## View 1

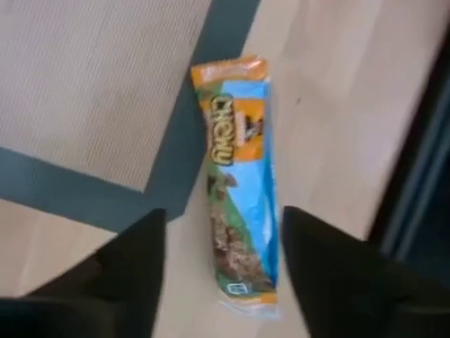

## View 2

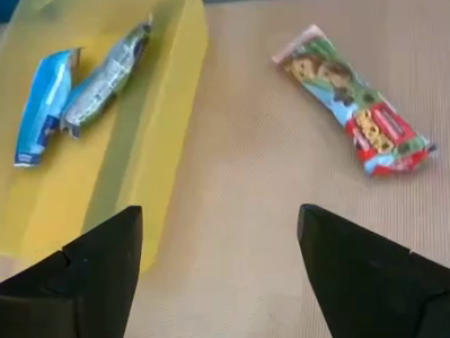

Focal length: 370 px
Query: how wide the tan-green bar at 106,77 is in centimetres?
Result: The tan-green bar at 106,77 is approximately 3.0 cm in width.
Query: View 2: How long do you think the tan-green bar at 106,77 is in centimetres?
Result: In the real world, the longest dimension of the tan-green bar at 106,77 is about 12.0 cm.
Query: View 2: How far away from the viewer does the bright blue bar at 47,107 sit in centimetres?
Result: In camera coordinates, the bright blue bar at 47,107 has a depth of 34.8 cm.
